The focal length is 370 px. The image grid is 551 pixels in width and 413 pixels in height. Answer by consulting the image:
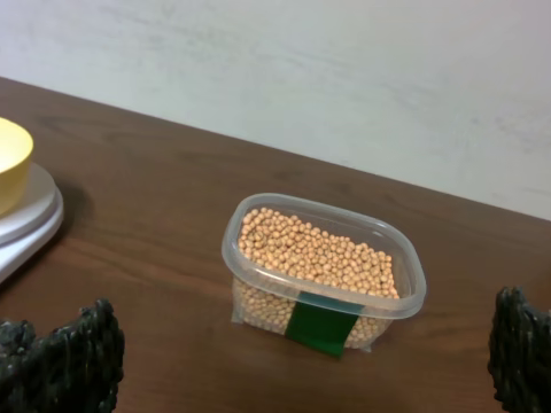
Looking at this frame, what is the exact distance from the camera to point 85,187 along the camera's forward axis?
416mm

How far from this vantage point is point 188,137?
0.579 m

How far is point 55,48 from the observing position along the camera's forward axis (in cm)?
56.9

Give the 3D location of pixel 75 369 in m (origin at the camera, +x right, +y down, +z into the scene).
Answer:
(-0.042, 0.035, 0.082)

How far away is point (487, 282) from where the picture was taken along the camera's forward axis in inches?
17.09

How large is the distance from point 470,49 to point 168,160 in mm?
460

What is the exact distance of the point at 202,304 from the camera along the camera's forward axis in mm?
310

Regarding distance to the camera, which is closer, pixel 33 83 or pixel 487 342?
pixel 487 342

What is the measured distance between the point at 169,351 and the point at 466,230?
1.488 feet

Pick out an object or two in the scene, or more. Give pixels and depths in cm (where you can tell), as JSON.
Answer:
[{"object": "clear container", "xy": [405, 273]}, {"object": "scale", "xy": [6, 227], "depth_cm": 28.6}, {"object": "pale wall", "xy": [393, 80], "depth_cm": 55.5}]

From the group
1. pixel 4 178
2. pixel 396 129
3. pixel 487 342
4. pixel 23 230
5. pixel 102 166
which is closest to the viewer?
pixel 4 178

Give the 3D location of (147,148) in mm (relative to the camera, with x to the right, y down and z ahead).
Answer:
(-175, -80, 523)

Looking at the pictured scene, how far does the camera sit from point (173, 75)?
1.887 ft

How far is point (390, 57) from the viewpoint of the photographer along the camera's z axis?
0.540m

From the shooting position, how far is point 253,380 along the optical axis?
26.2cm

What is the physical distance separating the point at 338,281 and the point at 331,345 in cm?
5.1

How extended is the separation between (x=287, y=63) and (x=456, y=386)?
1.521 ft
